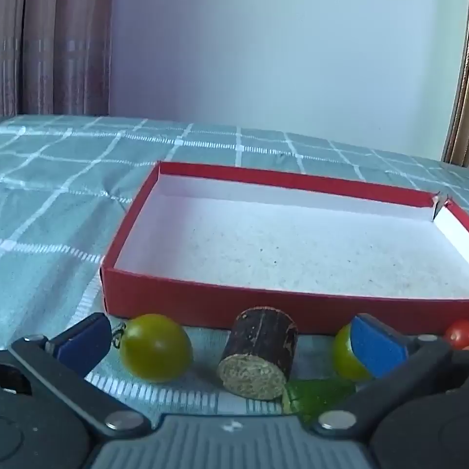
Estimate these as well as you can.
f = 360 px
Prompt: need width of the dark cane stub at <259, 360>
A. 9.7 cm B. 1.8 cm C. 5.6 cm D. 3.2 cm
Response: D

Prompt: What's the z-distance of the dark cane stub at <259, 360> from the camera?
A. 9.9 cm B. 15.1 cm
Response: B

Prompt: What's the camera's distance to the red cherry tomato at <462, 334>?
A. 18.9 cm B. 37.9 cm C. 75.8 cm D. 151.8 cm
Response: A

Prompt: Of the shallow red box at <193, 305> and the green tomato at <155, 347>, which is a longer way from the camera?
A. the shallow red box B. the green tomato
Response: A

